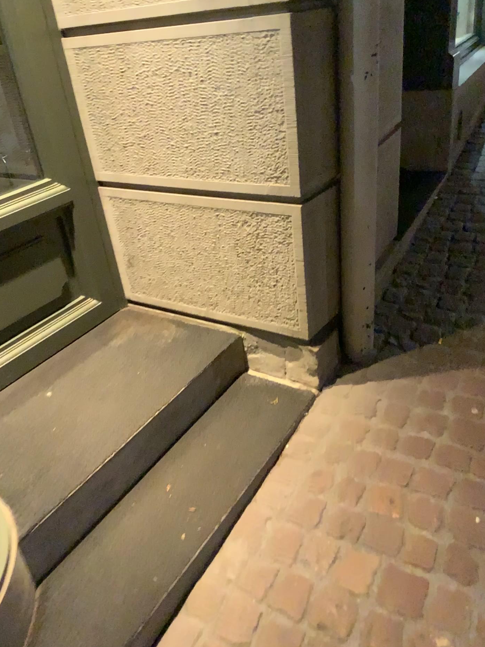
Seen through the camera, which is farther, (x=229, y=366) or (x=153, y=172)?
(x=229, y=366)

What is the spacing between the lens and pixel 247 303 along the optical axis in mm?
1859

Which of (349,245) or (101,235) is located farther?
(101,235)

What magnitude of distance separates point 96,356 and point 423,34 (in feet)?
7.93

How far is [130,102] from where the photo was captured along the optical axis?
1713mm

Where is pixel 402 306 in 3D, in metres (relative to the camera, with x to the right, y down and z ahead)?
(0.63, -0.07, 2.18)

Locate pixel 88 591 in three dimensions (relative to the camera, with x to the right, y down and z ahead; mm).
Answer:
(-363, 630, 1307)

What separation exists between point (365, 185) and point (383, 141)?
0.49 feet

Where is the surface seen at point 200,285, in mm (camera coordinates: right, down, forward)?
(-147, -135, 1940)

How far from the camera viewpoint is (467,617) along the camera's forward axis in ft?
4.01

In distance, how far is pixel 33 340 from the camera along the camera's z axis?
187cm

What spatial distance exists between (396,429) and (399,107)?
195cm

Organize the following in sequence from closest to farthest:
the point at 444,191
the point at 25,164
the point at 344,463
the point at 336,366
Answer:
the point at 344,463
the point at 336,366
the point at 25,164
the point at 444,191

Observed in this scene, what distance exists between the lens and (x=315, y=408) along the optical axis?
1.82 meters

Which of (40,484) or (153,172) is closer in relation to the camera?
(40,484)

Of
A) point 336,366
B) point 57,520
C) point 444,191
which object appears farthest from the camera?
point 444,191

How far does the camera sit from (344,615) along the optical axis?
4.14ft

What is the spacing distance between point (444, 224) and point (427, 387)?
121 cm

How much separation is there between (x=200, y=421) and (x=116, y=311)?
0.62m

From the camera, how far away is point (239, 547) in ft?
4.72

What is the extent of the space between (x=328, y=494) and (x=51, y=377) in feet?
3.17

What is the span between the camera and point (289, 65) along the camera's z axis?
1.38m

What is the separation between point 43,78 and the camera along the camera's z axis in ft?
5.57
